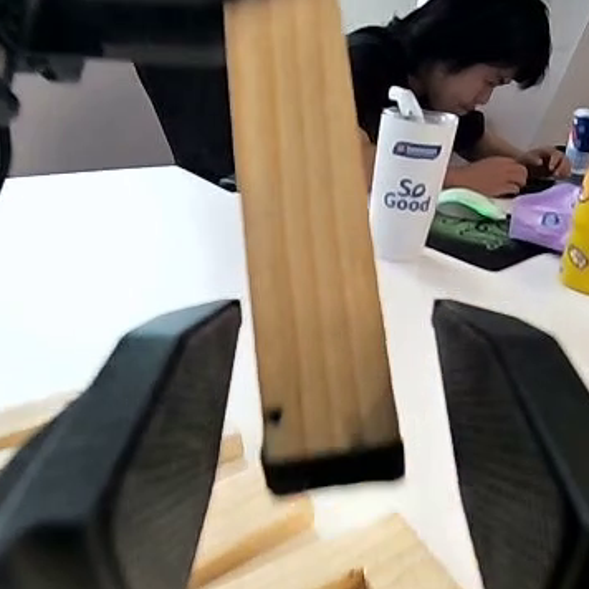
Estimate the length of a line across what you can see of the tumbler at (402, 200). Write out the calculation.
True span ≈ 17.1 cm
Edge pixels: (391, 261), (421, 108)
Span in the image = √((421 − 391)² + (261 − 108)²) = 156 px
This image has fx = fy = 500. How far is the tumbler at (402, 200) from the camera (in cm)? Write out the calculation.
Distance from the camera = focal length × true span / span in the image = 500 × 17.1 / 156 = 54.8 cm
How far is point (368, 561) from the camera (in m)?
0.216
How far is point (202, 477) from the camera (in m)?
0.080
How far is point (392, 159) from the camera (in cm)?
55.1
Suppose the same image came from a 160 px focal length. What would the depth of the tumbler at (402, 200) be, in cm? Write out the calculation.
Distance from the camera = focal length × true span / span in the image = 160 × 17.1 / 156 = 17.5 cm
